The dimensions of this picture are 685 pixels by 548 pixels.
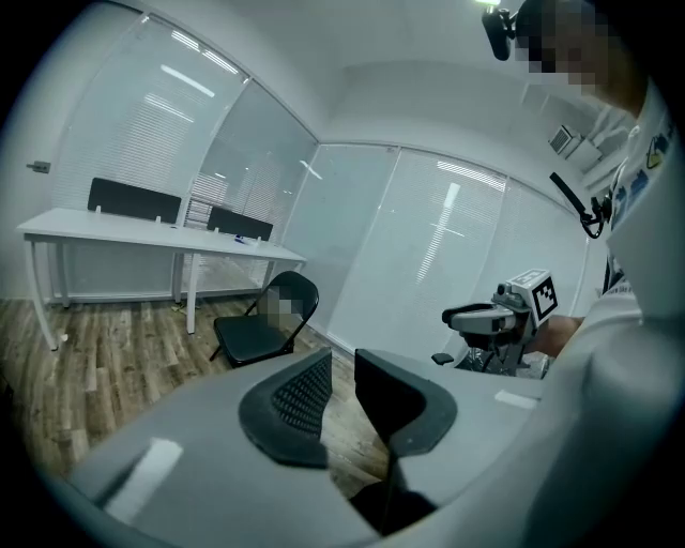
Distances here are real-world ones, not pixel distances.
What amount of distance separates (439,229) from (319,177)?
1.599 m

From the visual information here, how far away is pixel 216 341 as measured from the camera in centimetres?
107.6

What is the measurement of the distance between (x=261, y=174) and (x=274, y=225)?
0.665 m

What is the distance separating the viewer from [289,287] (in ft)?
3.376

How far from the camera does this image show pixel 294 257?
1818 millimetres

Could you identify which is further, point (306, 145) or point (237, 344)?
point (306, 145)

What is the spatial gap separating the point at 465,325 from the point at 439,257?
1381 mm

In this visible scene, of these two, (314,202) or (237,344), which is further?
(314,202)

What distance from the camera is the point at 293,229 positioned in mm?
2109

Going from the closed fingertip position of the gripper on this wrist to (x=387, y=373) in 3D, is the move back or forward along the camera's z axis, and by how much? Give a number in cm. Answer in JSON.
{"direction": "back", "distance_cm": 4.0}

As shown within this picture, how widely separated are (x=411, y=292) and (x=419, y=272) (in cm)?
20.7

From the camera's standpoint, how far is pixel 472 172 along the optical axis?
118.7cm

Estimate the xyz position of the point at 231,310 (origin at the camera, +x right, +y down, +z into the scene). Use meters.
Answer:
(-1.181, 0.420, 1.539)

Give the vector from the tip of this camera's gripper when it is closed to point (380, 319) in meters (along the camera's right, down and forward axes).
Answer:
(0.404, 0.427, 1.468)

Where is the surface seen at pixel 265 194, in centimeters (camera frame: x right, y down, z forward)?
(-88.4, -93.7, 171.2)

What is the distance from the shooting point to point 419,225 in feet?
4.708

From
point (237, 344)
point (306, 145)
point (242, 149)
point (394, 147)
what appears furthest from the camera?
point (306, 145)

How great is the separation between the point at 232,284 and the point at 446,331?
8.117 feet

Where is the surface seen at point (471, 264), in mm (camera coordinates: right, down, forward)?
(1194, -70, 1224)

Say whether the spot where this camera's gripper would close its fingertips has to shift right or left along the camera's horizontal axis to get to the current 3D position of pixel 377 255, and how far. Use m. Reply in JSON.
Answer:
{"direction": "right", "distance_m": 0.371}

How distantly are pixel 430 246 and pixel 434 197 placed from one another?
503 mm

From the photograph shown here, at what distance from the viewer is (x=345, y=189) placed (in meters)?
1.782

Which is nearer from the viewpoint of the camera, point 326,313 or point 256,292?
point 326,313

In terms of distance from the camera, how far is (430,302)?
1.378 metres

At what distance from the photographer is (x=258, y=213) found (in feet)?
5.713

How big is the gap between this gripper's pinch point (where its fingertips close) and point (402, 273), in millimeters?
1512

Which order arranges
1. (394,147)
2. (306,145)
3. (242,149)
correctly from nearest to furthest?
1. (242,149)
2. (394,147)
3. (306,145)
